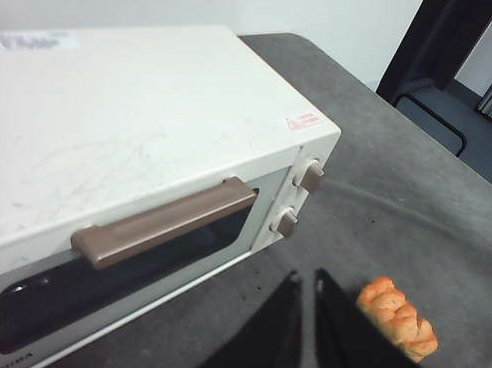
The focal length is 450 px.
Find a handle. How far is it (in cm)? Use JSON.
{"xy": [107, 244], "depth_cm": 28.0}
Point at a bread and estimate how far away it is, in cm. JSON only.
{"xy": [382, 301], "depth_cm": 54.8}
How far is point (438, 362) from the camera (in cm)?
56.7
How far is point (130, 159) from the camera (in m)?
0.323
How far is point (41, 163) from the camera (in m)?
0.291
